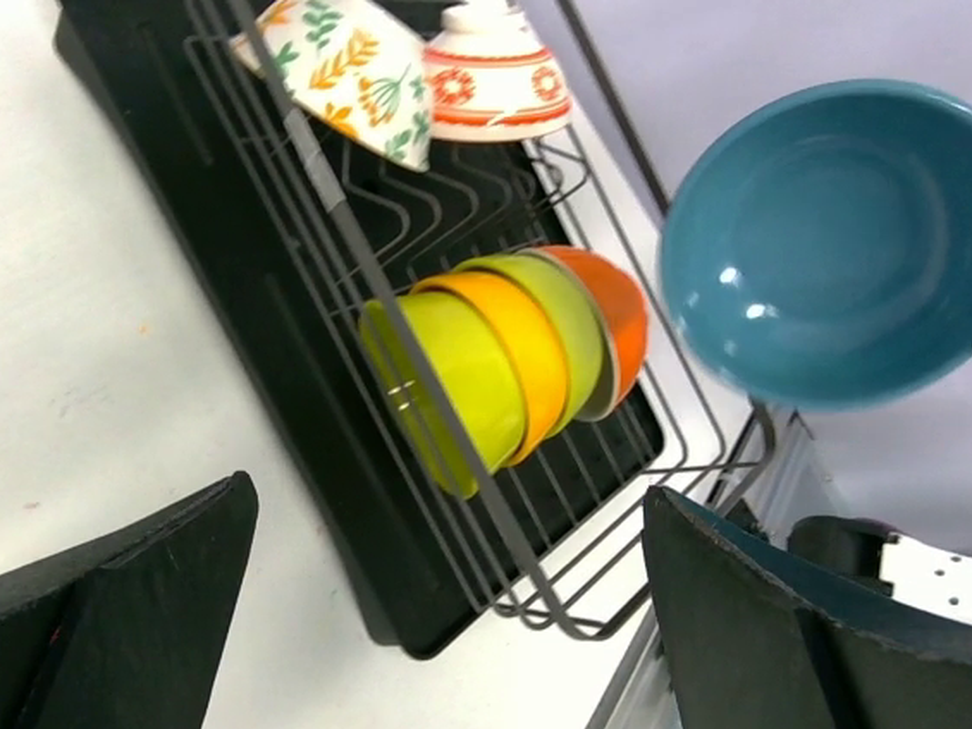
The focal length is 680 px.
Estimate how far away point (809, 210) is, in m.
0.25
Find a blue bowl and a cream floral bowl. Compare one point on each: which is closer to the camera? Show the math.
Blue bowl: pixel (845, 236), depth: about 25.2 cm
Cream floral bowl: pixel (348, 59), depth: about 31.5 cm
Depths: 25.2 < 31.5
Answer: blue bowl
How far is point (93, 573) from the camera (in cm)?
9.0
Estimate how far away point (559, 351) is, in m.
0.34
